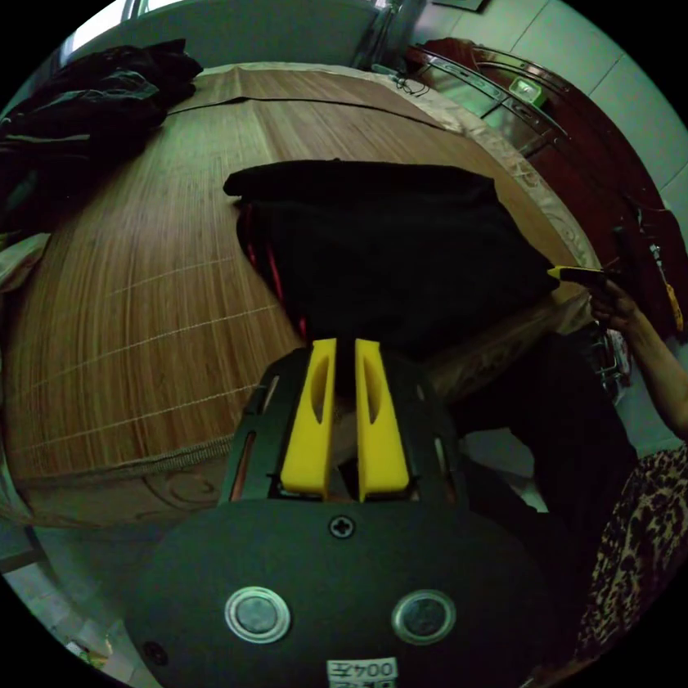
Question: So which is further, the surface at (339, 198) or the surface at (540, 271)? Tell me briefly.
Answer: That would be the surface at (540, 271).

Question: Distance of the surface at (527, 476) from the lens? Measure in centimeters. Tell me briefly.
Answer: Its depth is about 46.6 centimeters.

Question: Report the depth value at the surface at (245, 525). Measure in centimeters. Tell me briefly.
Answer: The depth is 4.3 centimeters.

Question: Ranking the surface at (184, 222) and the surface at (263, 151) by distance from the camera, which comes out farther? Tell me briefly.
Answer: It's the surface at (263, 151).

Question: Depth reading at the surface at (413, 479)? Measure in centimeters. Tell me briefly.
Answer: Around 6.2 centimeters.

